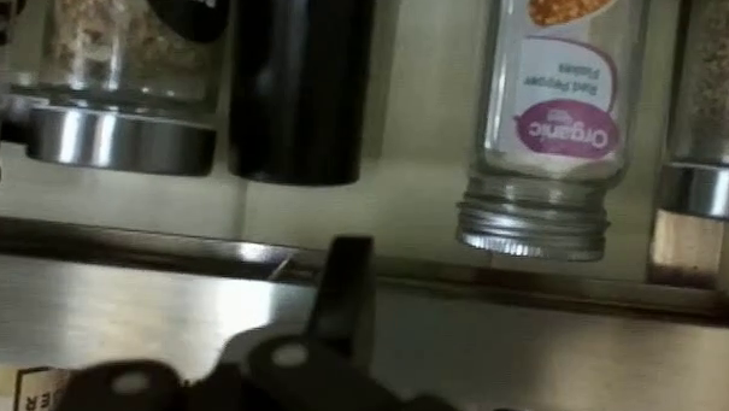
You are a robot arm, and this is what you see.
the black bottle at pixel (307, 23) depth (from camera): 225 millimeters
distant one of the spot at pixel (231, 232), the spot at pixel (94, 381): the spot at pixel (231, 232)
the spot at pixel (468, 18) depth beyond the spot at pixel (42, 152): 78 millimeters
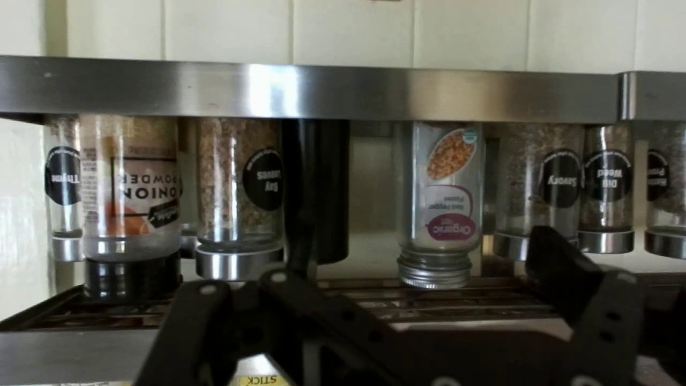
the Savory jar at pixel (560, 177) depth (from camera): 207 millimeters
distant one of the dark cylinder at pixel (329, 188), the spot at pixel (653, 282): the spot at pixel (653, 282)
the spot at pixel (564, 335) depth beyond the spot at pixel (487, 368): 115 millimeters
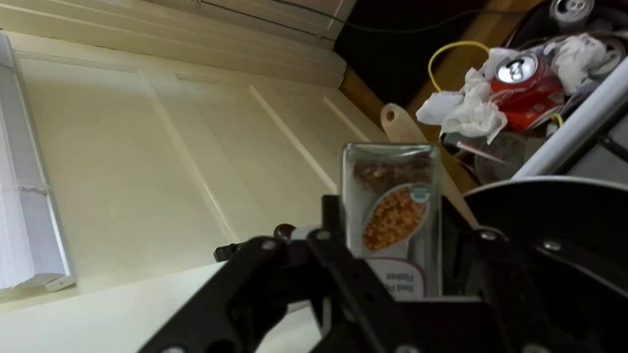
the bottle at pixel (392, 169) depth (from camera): 142 millimeters
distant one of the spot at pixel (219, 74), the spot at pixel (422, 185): the spot at pixel (219, 74)
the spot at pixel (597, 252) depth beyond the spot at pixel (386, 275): 92 millimeters
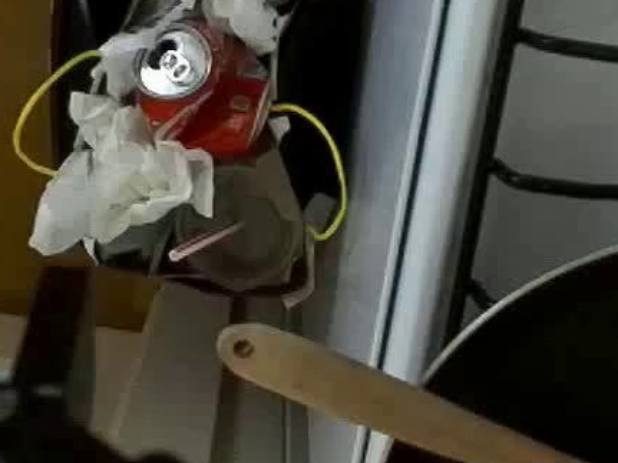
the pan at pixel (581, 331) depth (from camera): 446 millimeters
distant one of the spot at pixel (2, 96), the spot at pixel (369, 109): the spot at pixel (2, 96)
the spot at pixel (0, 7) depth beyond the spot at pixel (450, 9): 968 millimeters
